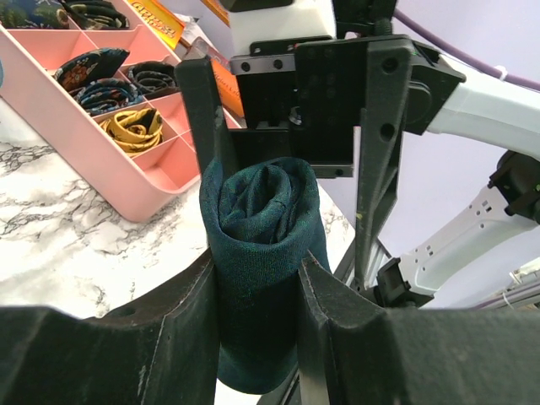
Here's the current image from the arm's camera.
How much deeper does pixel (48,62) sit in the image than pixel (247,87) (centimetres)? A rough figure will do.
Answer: 19
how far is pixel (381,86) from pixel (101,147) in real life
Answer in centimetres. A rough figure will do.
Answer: 29
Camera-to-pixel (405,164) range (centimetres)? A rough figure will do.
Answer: 80
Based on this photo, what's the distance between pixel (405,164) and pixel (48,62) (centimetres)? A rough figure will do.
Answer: 72
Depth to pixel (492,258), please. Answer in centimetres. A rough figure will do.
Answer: 80
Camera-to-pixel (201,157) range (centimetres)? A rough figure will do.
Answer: 20
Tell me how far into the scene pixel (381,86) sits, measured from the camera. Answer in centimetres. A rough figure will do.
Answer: 17
